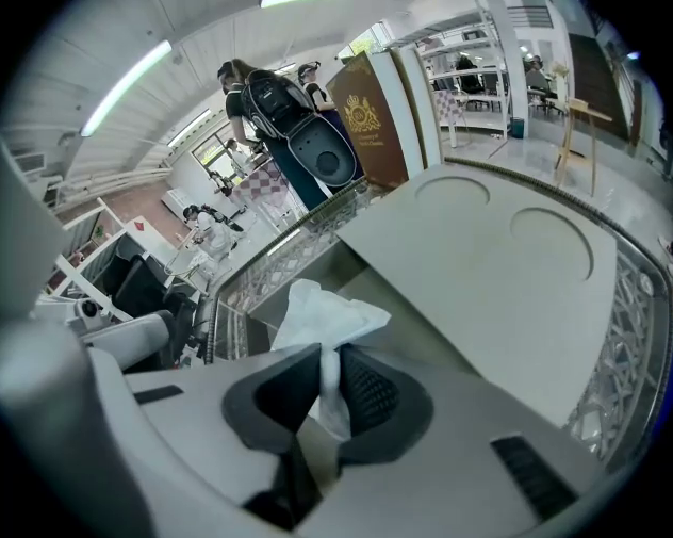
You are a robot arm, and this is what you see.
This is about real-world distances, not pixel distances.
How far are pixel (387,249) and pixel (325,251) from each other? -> 0.076 meters
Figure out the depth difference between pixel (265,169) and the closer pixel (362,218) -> 1.037 meters
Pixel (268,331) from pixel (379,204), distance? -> 0.220 meters
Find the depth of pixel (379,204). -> 0.180 meters
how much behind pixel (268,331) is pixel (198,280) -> 1.863 meters
